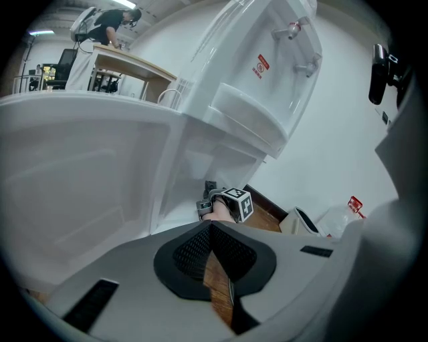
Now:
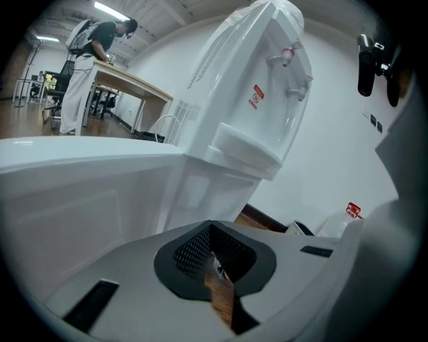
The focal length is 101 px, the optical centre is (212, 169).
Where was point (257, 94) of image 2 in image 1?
[261, 64]
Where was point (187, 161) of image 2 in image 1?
[186, 124]
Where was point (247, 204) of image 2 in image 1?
[247, 185]
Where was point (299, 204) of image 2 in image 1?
[302, 191]
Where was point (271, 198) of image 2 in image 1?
[274, 182]
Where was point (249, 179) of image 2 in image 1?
[252, 155]
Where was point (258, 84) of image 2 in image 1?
[263, 54]
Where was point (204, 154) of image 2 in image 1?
[204, 114]
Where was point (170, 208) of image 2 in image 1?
[169, 176]
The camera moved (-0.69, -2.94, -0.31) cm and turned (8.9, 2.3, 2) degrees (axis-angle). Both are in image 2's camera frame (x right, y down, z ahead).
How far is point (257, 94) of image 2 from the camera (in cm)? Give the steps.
Match in image 1: (261, 64)
Lens distortion: too large to triangulate
Depth by eye ≈ 15.0 cm
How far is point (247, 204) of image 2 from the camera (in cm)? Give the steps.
Match in image 1: (247, 185)
Lens distortion: small
Without the rotation = (247, 185) rotated by (-8.9, -2.3, -2) degrees = (245, 200)
Parallax in y = 200 - 204 = -4 px, too small to triangulate
Depth by eye ≈ 78.2 cm
